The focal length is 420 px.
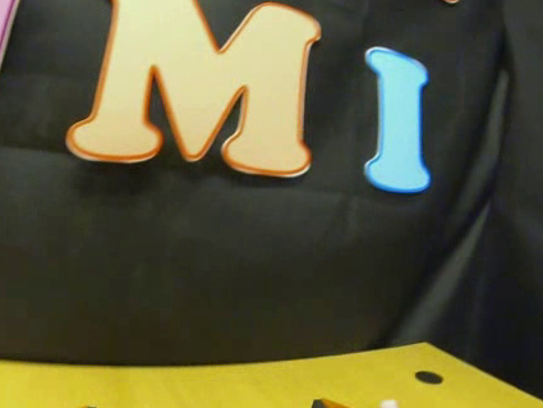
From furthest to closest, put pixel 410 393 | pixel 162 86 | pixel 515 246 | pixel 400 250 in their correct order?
pixel 515 246, pixel 400 250, pixel 410 393, pixel 162 86

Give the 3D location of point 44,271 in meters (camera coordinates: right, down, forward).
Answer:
(-0.278, 0.092, 0.439)

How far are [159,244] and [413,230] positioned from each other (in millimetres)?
488

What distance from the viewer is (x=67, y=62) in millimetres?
418

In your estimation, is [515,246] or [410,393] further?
[515,246]

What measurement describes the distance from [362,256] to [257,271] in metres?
0.206

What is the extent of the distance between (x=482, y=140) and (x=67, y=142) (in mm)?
878

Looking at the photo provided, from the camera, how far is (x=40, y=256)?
435 mm

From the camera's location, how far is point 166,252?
52.1 cm

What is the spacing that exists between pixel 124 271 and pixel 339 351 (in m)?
0.437

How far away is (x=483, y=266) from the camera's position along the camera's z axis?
0.916 m

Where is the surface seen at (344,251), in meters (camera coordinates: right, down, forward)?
(0.123, 0.088, 0.674)

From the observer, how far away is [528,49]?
853mm

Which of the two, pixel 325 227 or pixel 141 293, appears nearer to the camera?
pixel 141 293

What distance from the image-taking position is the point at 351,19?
0.653m

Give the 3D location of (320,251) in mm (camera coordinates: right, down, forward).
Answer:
(79, 85, 648)

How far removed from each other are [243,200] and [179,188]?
96 mm

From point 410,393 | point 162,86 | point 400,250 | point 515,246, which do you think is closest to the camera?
point 162,86

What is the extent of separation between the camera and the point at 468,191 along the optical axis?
2.838ft

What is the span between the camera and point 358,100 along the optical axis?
2.183 ft

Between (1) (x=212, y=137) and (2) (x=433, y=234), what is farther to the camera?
(2) (x=433, y=234)

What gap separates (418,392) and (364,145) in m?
0.472

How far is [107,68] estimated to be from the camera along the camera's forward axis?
447 mm
